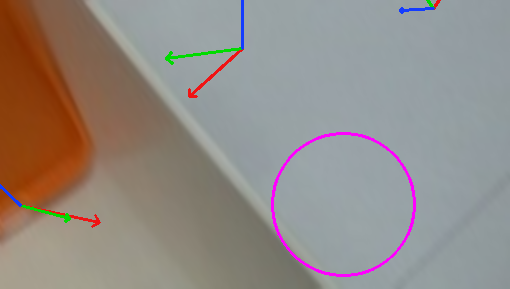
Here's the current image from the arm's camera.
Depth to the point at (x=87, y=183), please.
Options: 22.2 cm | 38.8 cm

22.2 cm

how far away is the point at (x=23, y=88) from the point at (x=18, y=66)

0.8 cm

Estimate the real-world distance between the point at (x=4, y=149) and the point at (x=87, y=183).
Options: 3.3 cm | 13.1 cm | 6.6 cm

3.3 cm

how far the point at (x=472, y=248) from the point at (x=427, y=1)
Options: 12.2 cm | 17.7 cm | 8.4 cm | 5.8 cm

12.2 cm

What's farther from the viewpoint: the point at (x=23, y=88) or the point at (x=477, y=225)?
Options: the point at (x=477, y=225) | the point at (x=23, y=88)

the point at (x=477, y=225)

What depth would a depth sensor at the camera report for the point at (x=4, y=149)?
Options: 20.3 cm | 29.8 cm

20.3 cm

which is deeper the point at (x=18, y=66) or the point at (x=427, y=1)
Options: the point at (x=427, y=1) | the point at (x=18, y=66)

the point at (x=427, y=1)

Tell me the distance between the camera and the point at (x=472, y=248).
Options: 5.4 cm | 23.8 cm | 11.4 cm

23.8 cm

